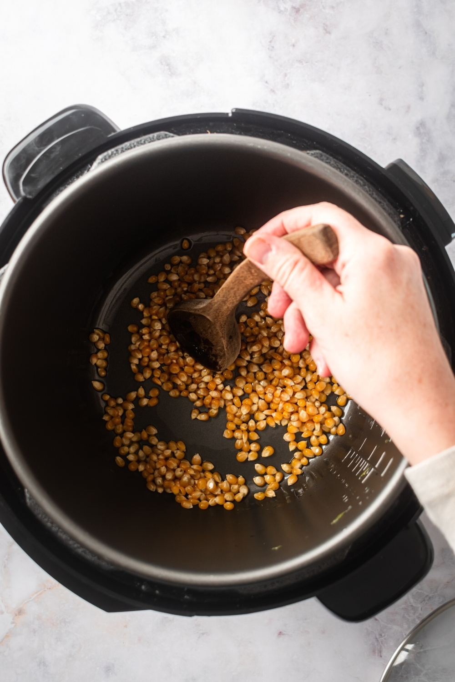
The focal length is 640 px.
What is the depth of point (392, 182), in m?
0.372
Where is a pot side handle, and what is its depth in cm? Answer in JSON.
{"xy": [381, 577], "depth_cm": 38.1}
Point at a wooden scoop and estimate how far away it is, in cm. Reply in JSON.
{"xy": [219, 310], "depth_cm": 41.7}
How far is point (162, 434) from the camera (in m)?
0.481
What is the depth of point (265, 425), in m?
0.476
